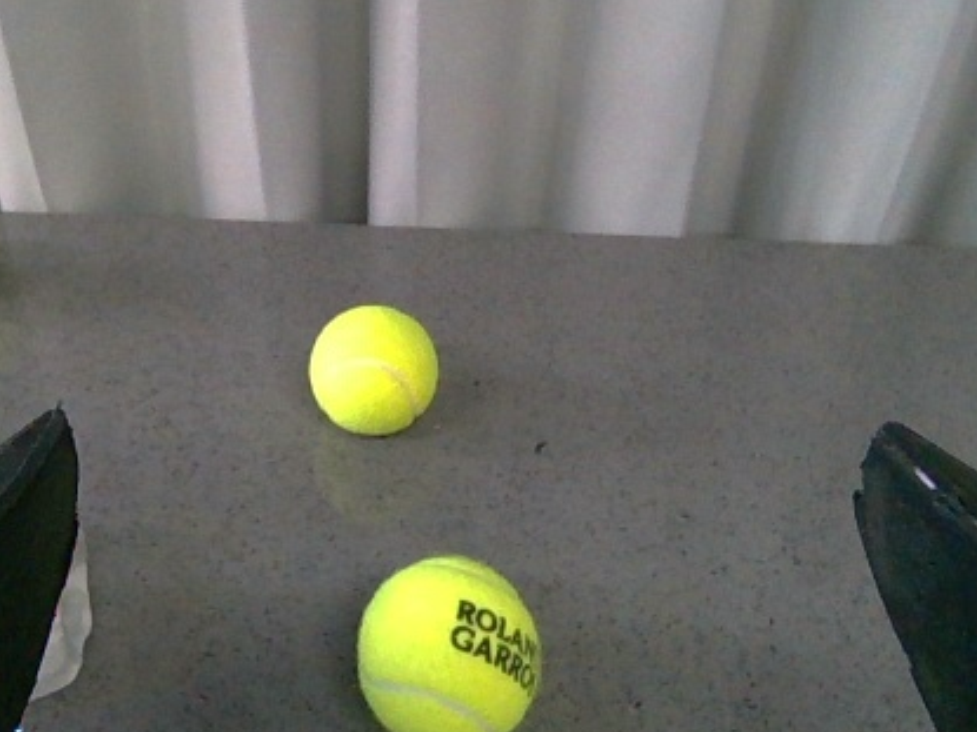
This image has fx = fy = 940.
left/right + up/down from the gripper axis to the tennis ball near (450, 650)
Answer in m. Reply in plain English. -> Go 0.02 metres to the right and 0.22 metres down.
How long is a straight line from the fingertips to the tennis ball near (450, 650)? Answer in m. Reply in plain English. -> Around 0.26 metres, I'd say.
